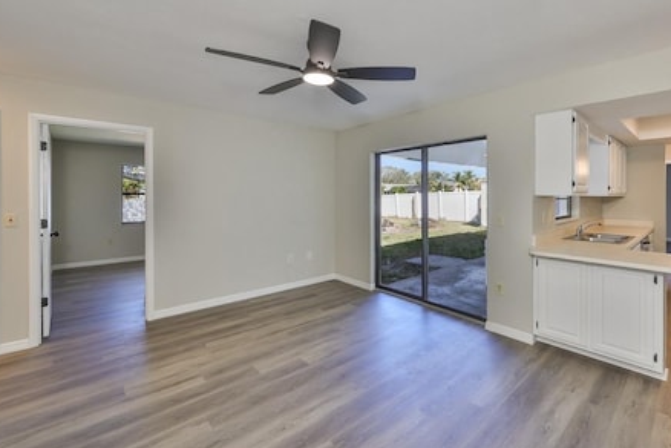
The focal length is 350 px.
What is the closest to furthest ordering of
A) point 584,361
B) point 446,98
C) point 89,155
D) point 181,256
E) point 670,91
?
point 670,91 → point 584,361 → point 446,98 → point 181,256 → point 89,155

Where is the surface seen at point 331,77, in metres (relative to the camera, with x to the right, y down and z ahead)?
(0.00, -0.97, 2.23)

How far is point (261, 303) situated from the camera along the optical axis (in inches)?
189

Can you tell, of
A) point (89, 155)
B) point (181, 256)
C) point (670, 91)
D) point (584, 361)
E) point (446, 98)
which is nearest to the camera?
point (670, 91)

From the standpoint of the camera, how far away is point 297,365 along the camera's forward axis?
3064 mm

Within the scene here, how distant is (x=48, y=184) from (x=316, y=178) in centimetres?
302

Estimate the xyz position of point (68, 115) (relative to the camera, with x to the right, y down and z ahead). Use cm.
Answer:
(-253, -109, 382)

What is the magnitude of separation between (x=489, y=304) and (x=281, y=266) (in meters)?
2.95

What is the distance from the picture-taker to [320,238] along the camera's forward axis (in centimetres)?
563

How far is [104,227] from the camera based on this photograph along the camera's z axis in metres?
7.97

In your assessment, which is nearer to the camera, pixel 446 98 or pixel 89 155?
pixel 446 98

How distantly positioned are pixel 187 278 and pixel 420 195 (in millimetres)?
3015

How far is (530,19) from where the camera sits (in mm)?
1828

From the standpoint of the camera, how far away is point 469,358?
9.65 feet

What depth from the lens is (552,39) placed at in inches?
80.2

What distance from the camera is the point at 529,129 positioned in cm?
300

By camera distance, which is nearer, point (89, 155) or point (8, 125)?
point (8, 125)

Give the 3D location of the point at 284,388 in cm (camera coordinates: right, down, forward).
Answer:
(-32, 117, 275)

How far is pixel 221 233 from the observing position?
15.7 feet

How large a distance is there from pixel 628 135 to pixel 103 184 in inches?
368

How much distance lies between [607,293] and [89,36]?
4.27m

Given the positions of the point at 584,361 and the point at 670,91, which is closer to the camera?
the point at 670,91

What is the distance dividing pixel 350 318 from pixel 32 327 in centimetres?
291
